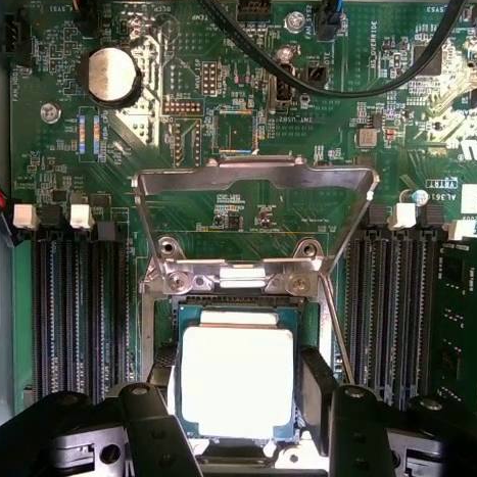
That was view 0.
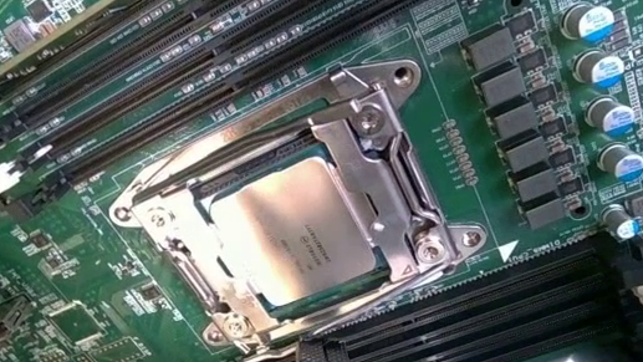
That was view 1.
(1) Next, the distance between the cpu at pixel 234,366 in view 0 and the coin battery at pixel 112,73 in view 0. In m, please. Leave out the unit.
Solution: 0.120
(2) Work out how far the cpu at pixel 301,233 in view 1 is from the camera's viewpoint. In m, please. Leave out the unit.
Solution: 0.145
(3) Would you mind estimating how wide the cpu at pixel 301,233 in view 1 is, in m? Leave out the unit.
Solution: 0.042
